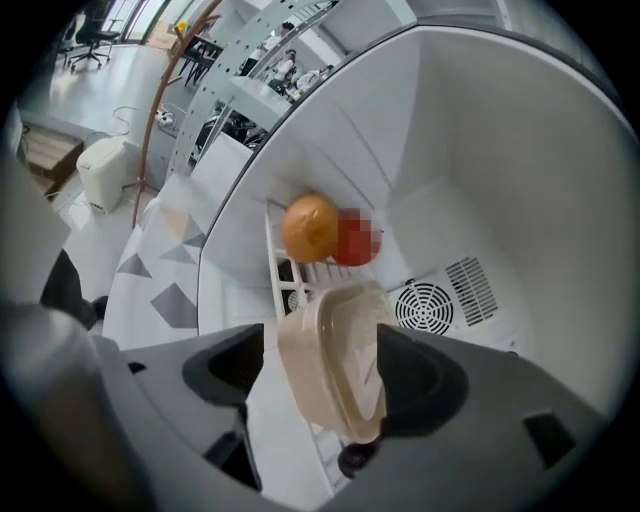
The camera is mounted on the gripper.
the orange @ x=310, y=227 observed depth	13.3 centimetres
how much farther the red fruit @ x=350, y=246 is than the point at x=236, y=333	13.0 centimetres
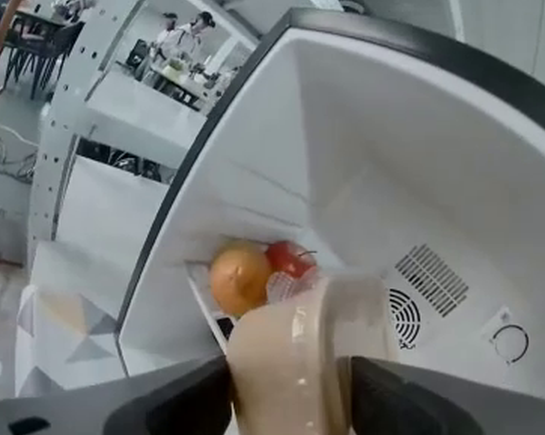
the beige container @ x=294, y=395 observed depth	6.1 centimetres
how much farther the point at x=100, y=312 is than the red fruit @ x=289, y=261	6.8 centimetres
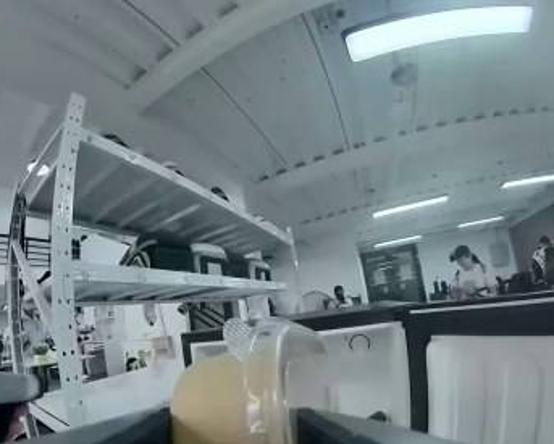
the point at x=110, y=314 observed depth	434.1 centimetres
how much farther the point at x=394, y=165 is than the point at x=217, y=183	53.4 centimetres
